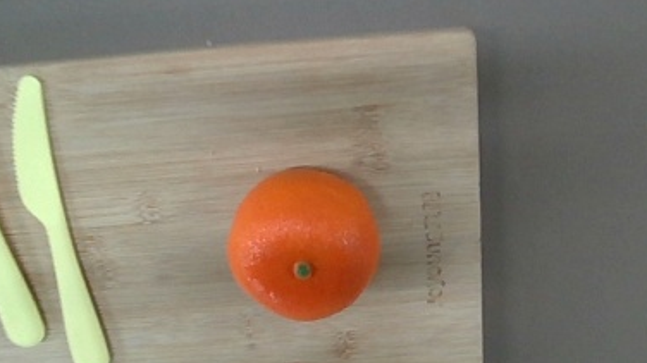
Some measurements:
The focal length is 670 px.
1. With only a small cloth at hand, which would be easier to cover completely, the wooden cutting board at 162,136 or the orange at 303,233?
the orange
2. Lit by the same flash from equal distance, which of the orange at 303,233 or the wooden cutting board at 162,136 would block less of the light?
the orange
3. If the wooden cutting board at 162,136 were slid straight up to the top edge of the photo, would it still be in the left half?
yes
